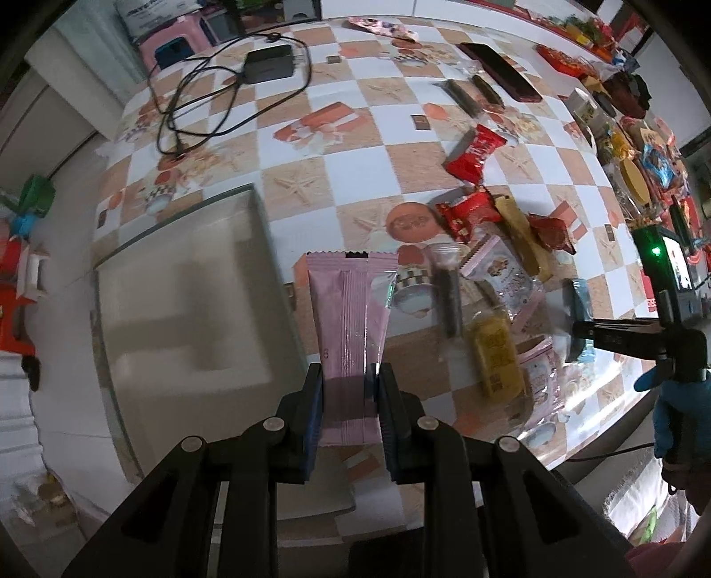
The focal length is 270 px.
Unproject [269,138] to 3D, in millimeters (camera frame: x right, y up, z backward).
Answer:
(-89, 182, -257)

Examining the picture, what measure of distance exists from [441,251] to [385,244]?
5.3 cm

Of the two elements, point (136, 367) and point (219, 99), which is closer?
point (136, 367)

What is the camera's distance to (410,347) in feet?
0.759

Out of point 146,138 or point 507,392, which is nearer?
point 507,392

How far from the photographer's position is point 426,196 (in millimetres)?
250

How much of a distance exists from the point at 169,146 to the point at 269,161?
161mm

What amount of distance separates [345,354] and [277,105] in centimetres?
31.7

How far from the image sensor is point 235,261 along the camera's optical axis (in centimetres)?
23.7

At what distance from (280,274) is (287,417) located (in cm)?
17.1

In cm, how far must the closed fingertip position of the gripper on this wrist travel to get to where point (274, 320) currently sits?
12.1

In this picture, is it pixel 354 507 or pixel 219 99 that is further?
pixel 219 99

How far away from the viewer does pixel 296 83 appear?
27.0 centimetres

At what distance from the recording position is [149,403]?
0.217m

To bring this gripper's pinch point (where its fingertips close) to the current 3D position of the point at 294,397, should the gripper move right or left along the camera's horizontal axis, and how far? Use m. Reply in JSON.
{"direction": "left", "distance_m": 0.020}

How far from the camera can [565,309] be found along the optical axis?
0.236 m

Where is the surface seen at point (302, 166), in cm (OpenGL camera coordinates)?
(-4.9, 13.9, -25.2)

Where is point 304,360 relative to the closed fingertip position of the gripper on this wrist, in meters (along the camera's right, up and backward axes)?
(-0.037, -0.013, -0.091)

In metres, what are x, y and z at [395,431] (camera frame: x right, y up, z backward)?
(0.014, -0.039, -0.076)

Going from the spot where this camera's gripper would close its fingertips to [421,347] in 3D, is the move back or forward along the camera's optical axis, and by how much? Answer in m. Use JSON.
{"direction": "forward", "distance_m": 0.101}

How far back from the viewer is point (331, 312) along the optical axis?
0.355 feet

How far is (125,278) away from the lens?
9.12 inches

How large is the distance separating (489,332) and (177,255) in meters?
0.308

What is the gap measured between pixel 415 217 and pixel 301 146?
0.466ft

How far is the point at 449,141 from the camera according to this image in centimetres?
25.9
